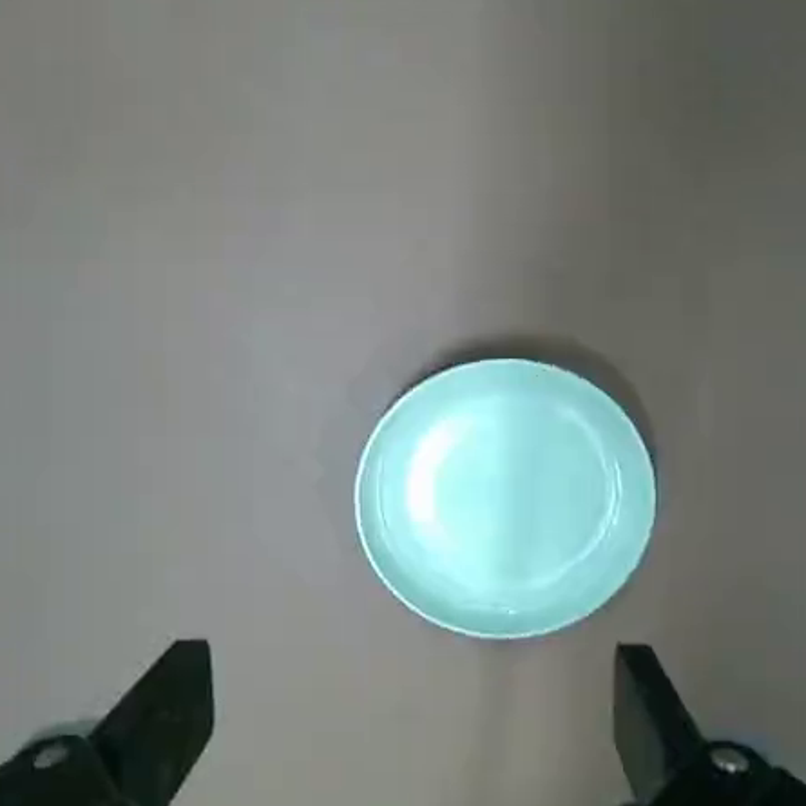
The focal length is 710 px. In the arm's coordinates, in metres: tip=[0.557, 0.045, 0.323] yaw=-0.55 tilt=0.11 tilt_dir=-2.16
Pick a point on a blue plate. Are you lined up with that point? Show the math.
Blue plate: pixel (506, 484)
Where the gripper would land: (451, 389)
Offset right in the picture ≈ 0.037 m
Offset up in the picture ≈ -0.069 m
Picture right, in the arm's axes = (cos(yaw), sin(yaw)) = (cos(-0.55), sin(-0.55)) = (0.853, -0.523)
Picture up, in the arm's axes = (-sin(yaw), cos(yaw)) = (0.523, 0.853)
Move = offset right × picture right + offset up × picture up = 0.037 × (0.853, -0.523) + (-0.069) × (0.523, 0.853) = (-0.005, -0.078) m
Target = tip + move = (0.557, 0.045) + (-0.005, -0.078) = (0.552, -0.033) m
Distance to move = √((-0.005)² + (-0.078)²) = 0.078 m
Lined up (within 0.02 m)? 0.078 ≥ 0.02, so no
